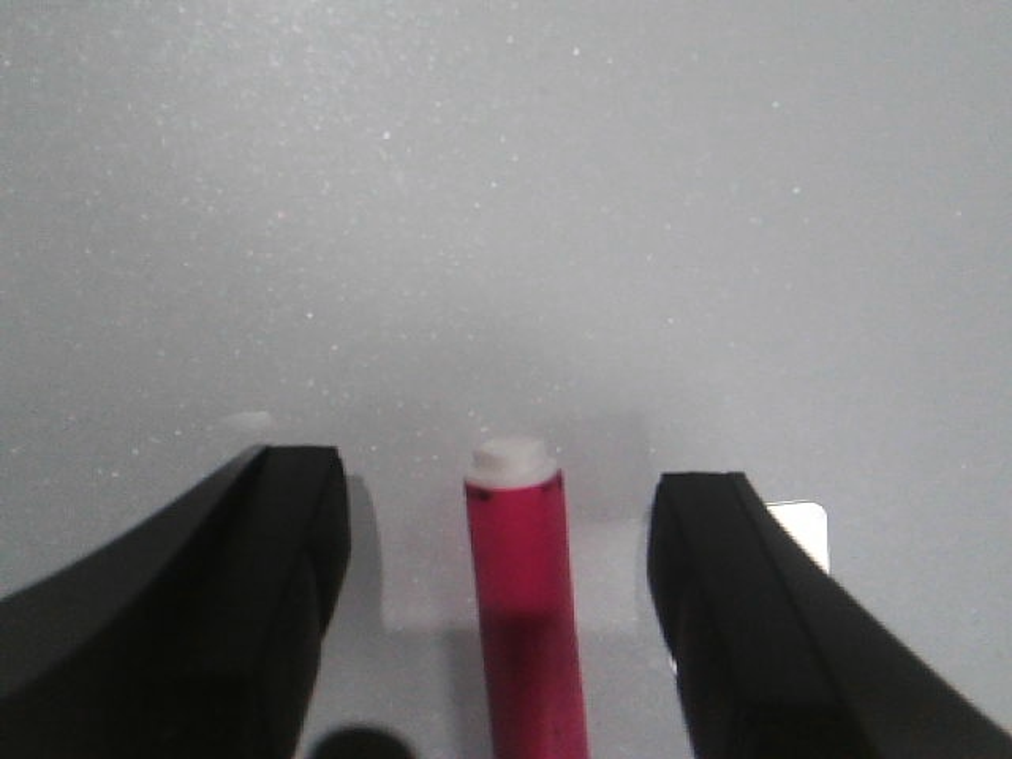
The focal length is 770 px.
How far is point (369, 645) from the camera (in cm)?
12.8
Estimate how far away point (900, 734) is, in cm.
6.7
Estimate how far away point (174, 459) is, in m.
0.12
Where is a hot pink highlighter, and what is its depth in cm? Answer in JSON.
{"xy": [514, 483], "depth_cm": 11.4}
